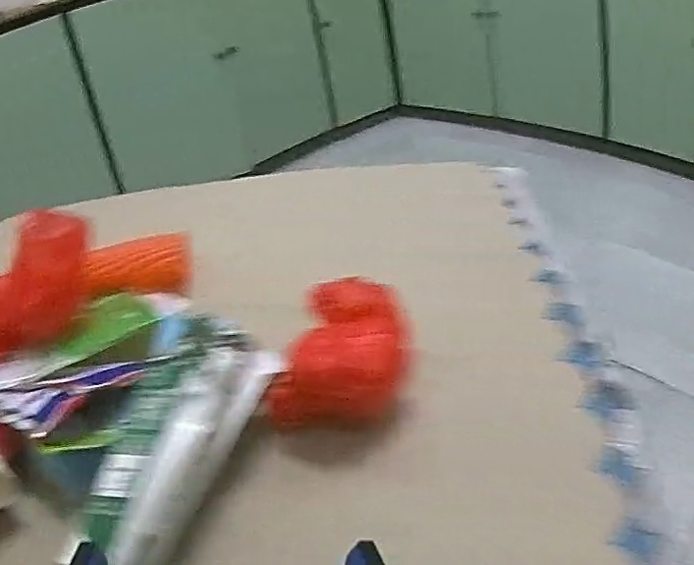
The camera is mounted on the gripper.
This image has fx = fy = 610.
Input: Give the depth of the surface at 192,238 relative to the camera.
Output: roughly 0.478 m
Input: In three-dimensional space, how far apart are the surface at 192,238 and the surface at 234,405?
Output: roughly 0.262 m
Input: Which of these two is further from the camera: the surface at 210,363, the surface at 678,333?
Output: the surface at 678,333
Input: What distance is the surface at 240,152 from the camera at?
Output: roughly 1.999 m
